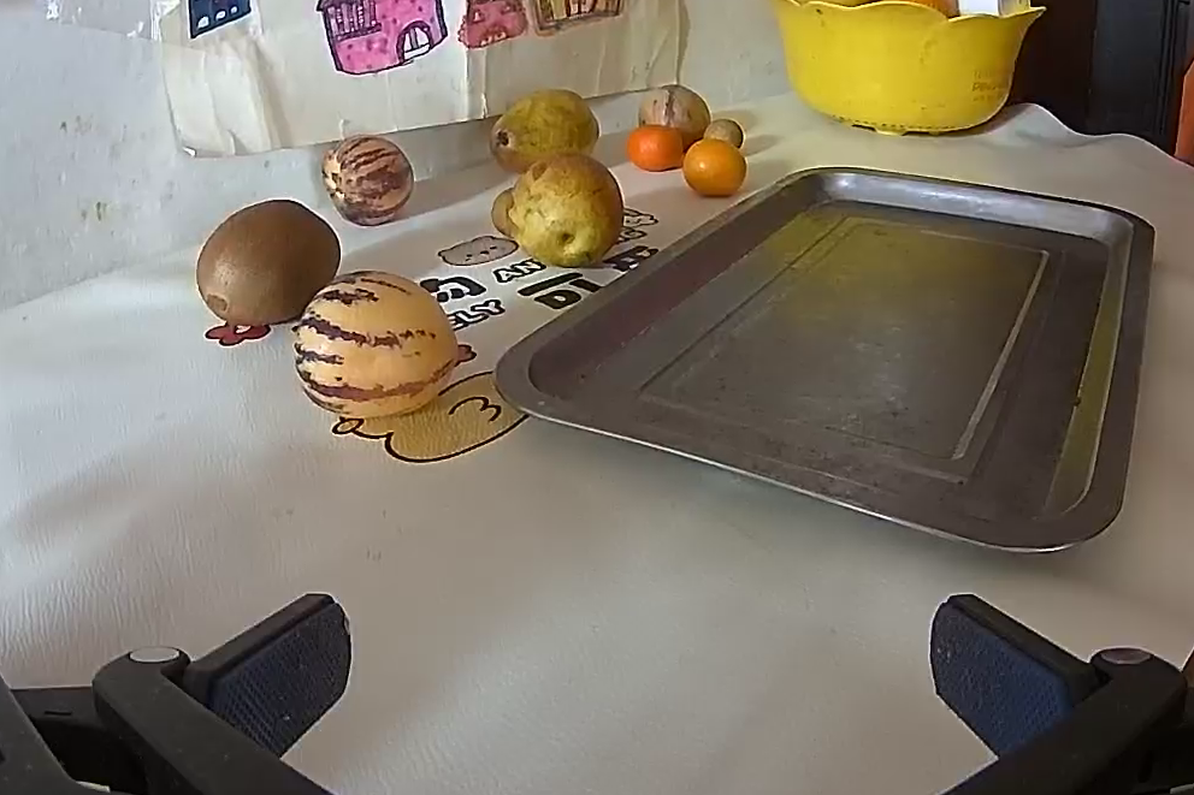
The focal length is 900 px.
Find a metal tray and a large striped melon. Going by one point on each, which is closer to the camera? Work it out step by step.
Metal tray: pixel (920, 352), depth ≈ 33.7 cm
Large striped melon: pixel (372, 342), depth ≈ 27.8 cm
Compare the depths: 27.8 < 33.7
Answer: large striped melon
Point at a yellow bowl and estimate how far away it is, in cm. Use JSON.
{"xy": [880, 65], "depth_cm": 57.1}
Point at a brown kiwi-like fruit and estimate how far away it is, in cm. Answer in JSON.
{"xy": [271, 255], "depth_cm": 35.8}
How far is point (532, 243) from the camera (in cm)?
39.7
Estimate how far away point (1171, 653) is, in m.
0.193
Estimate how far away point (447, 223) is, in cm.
48.3
